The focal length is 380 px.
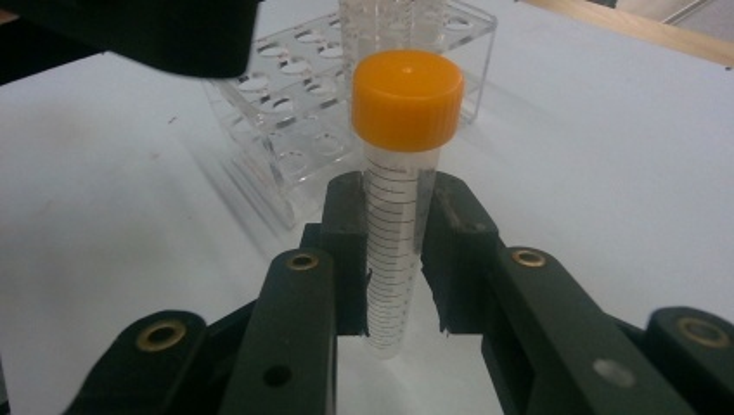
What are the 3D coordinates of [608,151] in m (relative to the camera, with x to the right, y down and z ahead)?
(0.158, -0.037, 0.244)

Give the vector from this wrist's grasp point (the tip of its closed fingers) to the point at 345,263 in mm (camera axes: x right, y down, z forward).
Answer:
(-13, 5, -37)

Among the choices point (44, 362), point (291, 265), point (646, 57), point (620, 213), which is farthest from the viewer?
point (646, 57)

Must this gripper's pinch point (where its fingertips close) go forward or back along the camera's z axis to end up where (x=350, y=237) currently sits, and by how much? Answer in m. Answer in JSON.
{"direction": "back", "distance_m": 0.039}

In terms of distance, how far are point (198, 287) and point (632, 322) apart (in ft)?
0.68

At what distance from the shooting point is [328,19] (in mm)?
229

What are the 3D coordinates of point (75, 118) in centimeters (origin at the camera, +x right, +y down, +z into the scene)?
(-22.8, -7.0, 29.2)

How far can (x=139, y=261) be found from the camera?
20.3cm

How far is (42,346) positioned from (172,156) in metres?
0.13

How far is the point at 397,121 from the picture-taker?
60 mm

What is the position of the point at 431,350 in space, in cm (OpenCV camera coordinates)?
(2.9, 6.3, 16.6)

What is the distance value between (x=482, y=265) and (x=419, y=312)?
0.11m

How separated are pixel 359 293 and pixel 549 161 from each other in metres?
0.21

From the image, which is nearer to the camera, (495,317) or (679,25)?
(495,317)

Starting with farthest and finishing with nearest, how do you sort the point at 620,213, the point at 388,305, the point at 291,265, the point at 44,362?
the point at 620,213, the point at 44,362, the point at 388,305, the point at 291,265

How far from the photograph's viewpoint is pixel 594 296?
0.588ft

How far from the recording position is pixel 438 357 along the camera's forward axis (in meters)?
0.16

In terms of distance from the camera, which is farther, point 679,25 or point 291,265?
point 679,25

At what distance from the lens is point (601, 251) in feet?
0.64

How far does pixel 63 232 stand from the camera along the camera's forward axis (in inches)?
8.59

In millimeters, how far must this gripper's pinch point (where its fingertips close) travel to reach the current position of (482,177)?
138

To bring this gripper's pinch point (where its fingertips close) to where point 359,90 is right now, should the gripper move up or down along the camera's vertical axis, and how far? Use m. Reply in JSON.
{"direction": "up", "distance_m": 0.026}

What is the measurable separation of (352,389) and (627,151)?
22.7cm

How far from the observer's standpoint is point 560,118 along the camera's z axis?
268 mm

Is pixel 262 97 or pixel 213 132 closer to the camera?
pixel 262 97

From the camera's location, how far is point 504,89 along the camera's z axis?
0.29 meters

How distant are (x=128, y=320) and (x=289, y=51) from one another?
16.1 cm
